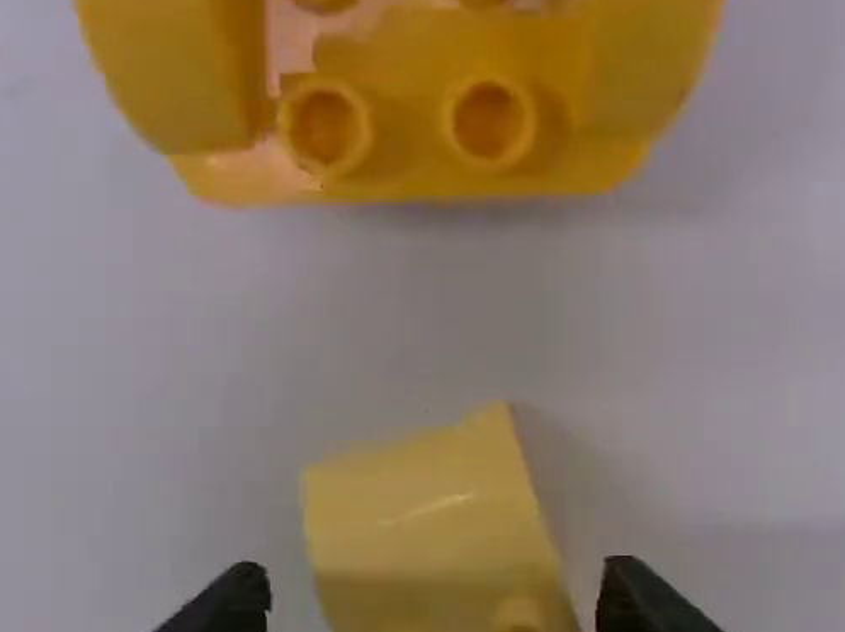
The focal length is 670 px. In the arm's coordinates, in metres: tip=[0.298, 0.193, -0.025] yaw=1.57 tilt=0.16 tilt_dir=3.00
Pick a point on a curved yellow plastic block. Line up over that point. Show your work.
Curved yellow plastic block: at (434, 556)
Going straight down, the gripper lands at: (438, 597)
Gap right in the picture ~ 0.000 m
Gap up in the picture ~ 0.012 m
Picture right, in the arm's axes = (cos(yaw), sin(yaw)) = (cos(1.57), sin(1.57)) = (0.001, 1.000)
Picture up, in the arm's axes = (-sin(yaw), cos(yaw)) = (-1.000, 0.001)
Move = gap right * picture right + gap up * picture up = 0.000 * (0.001, 1.000) + 0.012 * (-1.000, 0.001) = (-0.012, 0.000) m
Target = tip + move = (0.298, 0.193) + (-0.012, 0.000) = (0.286, 0.193) m
Length of the move = sqrt((-0.012)**2 + 0.000**2) = 0.012 m
Lined up to begin with (within 0.02 m)? 0.012 < 0.02, so yes
